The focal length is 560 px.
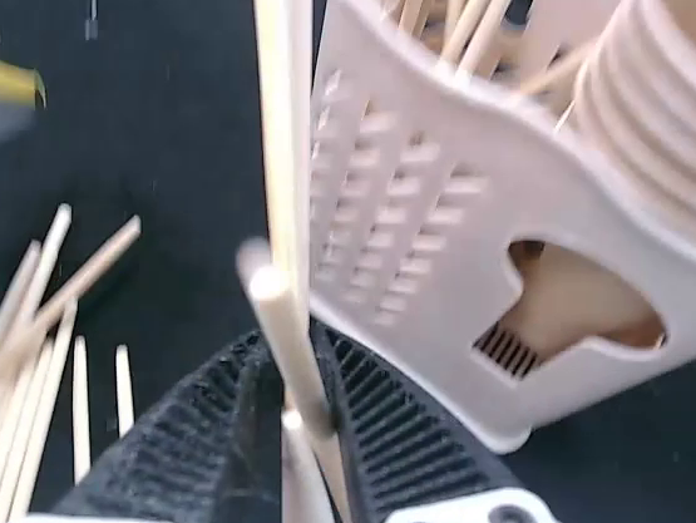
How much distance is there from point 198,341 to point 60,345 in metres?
0.056

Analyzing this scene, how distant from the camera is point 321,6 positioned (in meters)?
0.371

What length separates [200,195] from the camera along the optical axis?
289 mm

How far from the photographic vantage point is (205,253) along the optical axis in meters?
0.274

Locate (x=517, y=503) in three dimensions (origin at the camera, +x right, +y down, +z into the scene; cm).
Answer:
(2.4, 3.4, 7.9)

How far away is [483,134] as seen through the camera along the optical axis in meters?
0.145

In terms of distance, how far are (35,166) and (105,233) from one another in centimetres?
5.1

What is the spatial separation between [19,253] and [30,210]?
0.92 inches

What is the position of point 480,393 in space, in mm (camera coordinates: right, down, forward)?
(55, 54, 233)

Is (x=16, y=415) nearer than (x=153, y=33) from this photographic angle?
Yes

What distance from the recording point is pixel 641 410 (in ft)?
0.934

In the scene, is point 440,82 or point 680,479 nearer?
point 440,82

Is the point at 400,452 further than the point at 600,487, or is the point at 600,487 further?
the point at 600,487

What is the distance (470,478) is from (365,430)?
2.0 cm

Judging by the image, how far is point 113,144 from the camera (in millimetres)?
293

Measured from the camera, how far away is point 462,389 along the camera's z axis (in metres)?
0.241

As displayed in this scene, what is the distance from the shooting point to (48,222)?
0.266 metres

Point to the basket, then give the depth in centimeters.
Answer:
[440, 258], 19.1 centimeters
